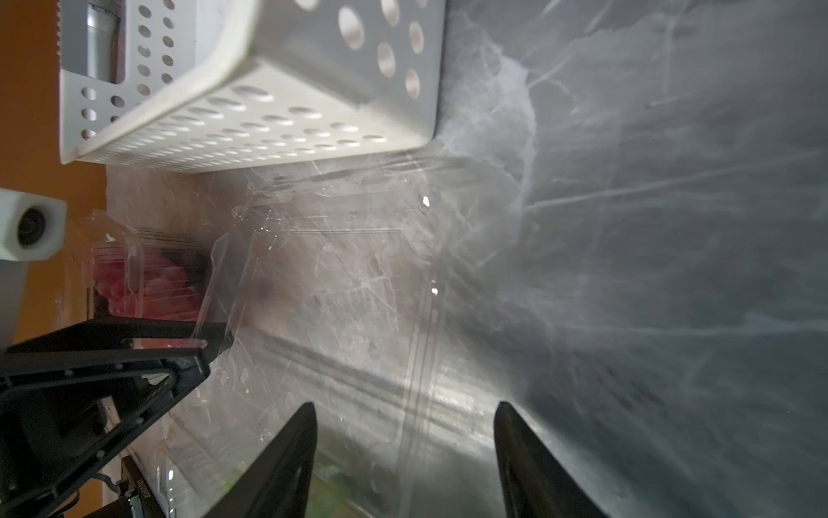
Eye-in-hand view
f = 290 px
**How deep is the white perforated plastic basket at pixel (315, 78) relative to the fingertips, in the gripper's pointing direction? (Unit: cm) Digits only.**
1.7

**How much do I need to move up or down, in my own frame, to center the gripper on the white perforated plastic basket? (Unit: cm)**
up by 9.2

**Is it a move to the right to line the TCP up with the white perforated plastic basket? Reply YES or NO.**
NO.

